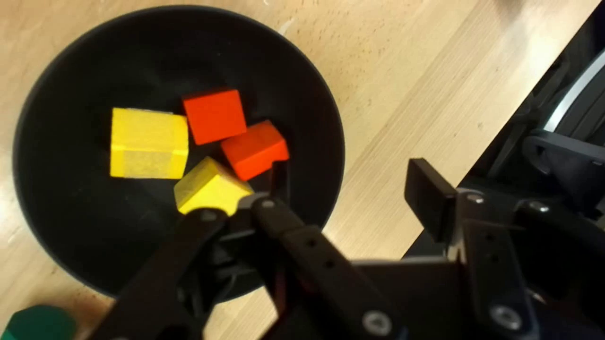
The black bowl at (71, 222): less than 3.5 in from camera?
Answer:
no
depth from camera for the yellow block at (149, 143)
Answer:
It's roughly 7.9 in from the lens.
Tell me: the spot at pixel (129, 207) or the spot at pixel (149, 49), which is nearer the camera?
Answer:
The closer one is the spot at pixel (149, 49).
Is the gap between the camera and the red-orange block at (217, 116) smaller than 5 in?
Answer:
no
